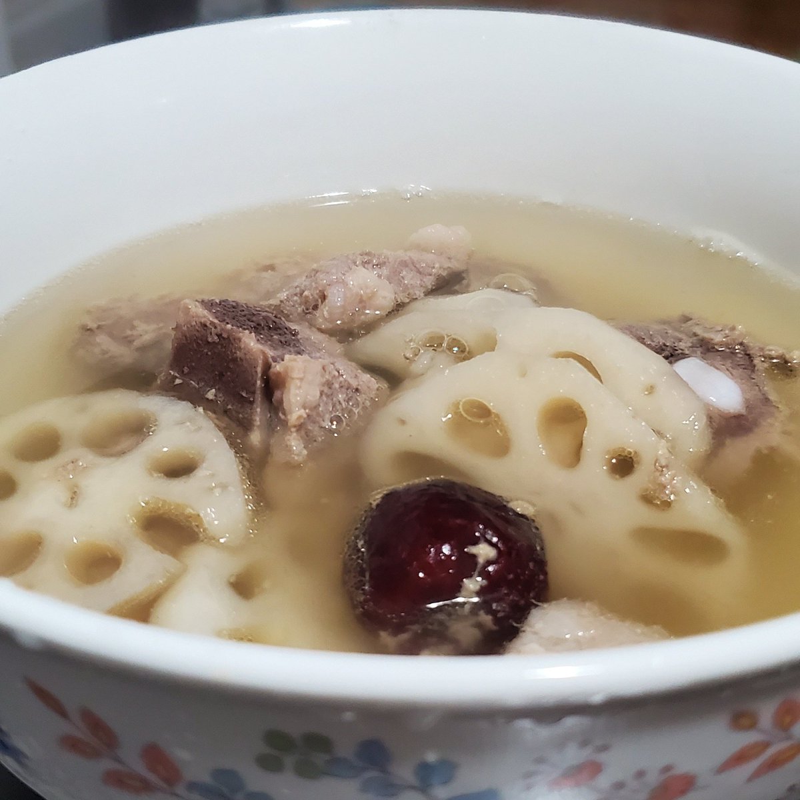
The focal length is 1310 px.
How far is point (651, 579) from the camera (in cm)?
18.9
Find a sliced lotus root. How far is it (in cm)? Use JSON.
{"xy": [571, 483], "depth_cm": 19.5}
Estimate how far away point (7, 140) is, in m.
0.229
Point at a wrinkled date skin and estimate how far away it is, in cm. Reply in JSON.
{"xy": [445, 569], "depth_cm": 17.0}
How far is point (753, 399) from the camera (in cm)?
21.6
